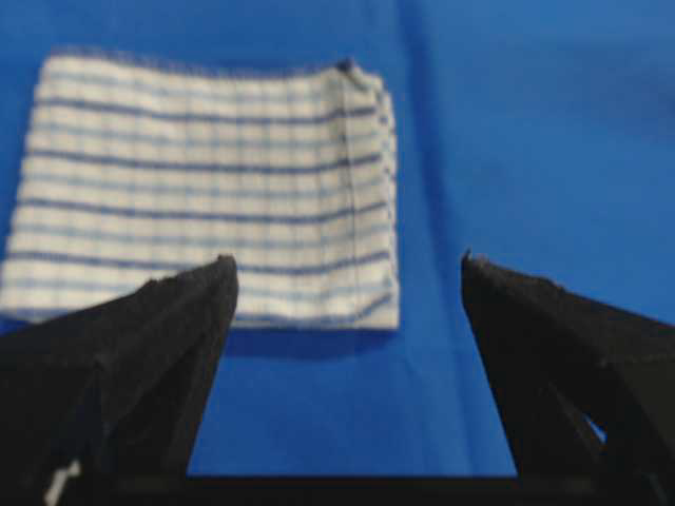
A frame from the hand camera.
camera to the blue towel located at (200, 189) distance pls
Tell me briefly. Answer: Roughly 33.5 cm.
camera to point (654, 115) distance pls
Tell me briefly. Answer: Roughly 36.4 cm.
camera to point (647, 170) distance pls
Tell me briefly. Answer: Roughly 35.0 cm.
camera to point (456, 405) distance pls
Tell me briefly. Answer: Roughly 29.9 cm.
camera to point (413, 461) distance pls
Tell me briefly. Answer: Roughly 29.0 cm.
camera to point (479, 209) distance pls
Tell me briefly. Answer: Roughly 33.7 cm.
